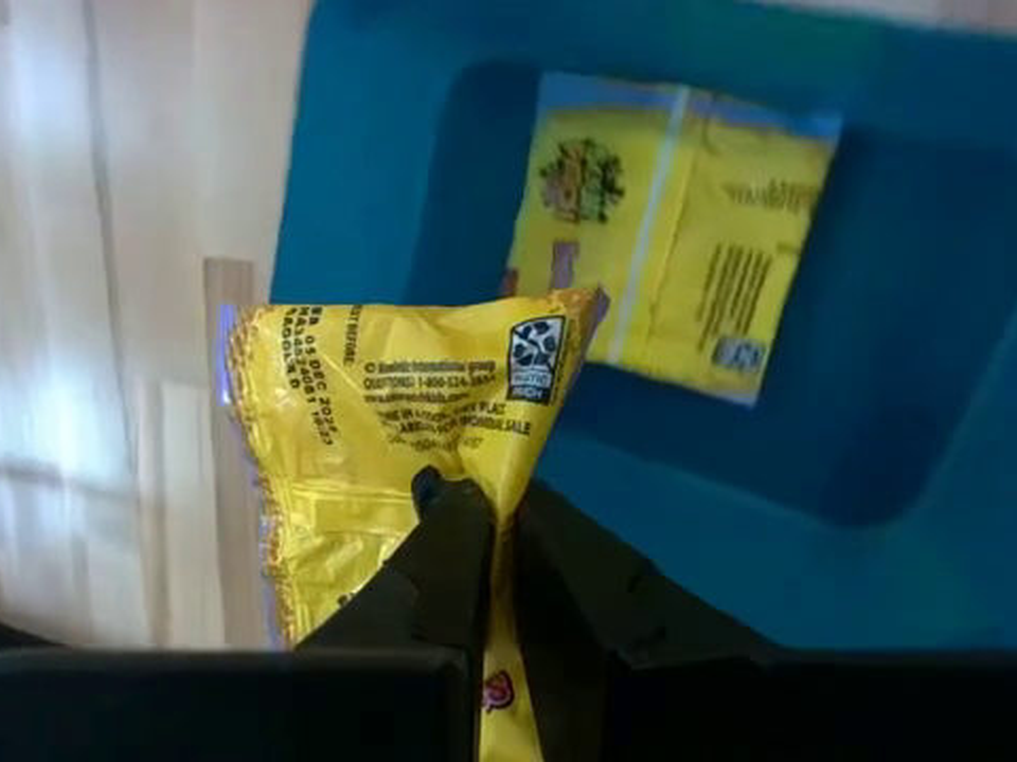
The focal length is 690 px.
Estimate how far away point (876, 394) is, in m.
0.188
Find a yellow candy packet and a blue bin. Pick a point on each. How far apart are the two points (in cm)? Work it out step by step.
Yellow candy packet: pixel (674, 172), depth ≈ 18.3 cm
Blue bin: pixel (873, 511), depth ≈ 19.6 cm
Offset in the image plane ≈ 11.2 cm
Depth offset = 19.6 − 18.3 = 1.3 cm
Straight-line distance = √(offset in the image plane² + depth offset²) = √(11.2² + 1.3²) = 11.3 cm
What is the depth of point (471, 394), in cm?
10.4
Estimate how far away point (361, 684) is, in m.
0.035
